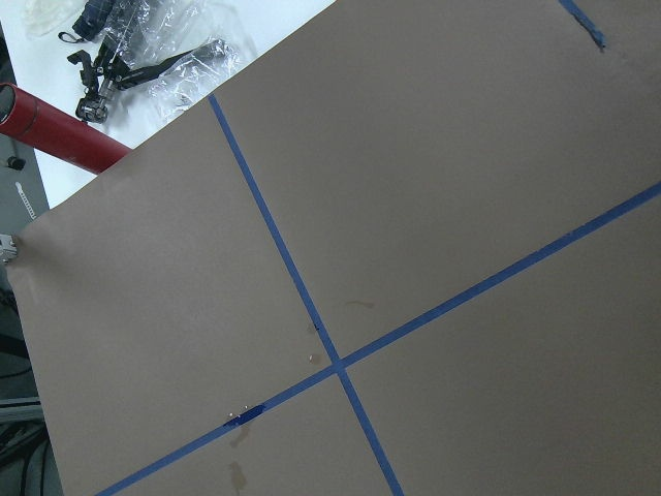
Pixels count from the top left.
depth at point (309, 384) = 52.3 centimeters
depth at point (566, 72) = 49.2 centimeters
depth at point (459, 469) = 45.6 centimeters
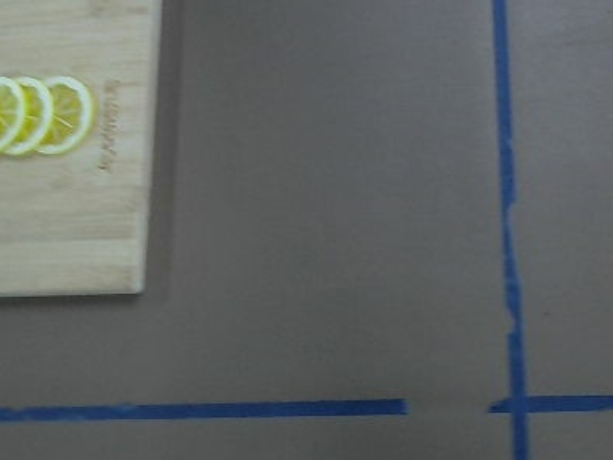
depth at point (433, 299) = 48.0 centimeters
depth at point (426, 57) = 51.5 centimeters
depth at point (148, 454) = 49.8 centimeters
